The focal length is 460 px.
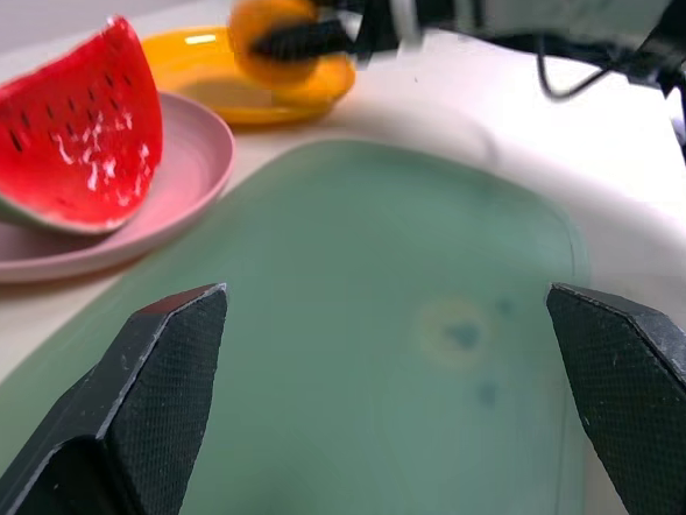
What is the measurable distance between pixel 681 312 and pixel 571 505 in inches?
5.74

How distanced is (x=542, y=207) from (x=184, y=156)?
239 mm

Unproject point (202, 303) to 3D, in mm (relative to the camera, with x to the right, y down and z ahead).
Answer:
(-27, 9, 88)

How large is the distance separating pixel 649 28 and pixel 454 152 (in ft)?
0.482

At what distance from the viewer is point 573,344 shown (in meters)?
0.091

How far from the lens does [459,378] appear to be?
0.194 meters

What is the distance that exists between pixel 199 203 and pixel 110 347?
0.183 m

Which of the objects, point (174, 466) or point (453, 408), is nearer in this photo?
point (174, 466)

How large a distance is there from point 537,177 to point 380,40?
153 millimetres

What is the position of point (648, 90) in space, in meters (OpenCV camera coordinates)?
(0.361, -0.199, 0.536)

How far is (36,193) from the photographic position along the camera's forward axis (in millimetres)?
197

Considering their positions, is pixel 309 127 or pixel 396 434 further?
pixel 309 127

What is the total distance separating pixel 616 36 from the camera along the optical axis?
0.246 metres

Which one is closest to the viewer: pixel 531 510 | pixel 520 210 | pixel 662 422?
pixel 662 422

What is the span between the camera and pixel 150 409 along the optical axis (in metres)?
0.066

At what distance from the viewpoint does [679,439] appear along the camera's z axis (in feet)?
0.201

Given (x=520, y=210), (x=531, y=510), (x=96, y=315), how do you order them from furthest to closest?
1. (x=520, y=210)
2. (x=96, y=315)
3. (x=531, y=510)

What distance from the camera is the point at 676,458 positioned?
0.202 ft

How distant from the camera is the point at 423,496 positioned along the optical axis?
0.156 meters

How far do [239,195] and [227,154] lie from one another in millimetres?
28

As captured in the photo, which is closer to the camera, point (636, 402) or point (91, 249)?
point (636, 402)

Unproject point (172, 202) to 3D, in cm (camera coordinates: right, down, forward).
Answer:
(-9.8, -3.2, 26.5)

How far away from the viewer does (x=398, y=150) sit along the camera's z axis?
0.350 metres
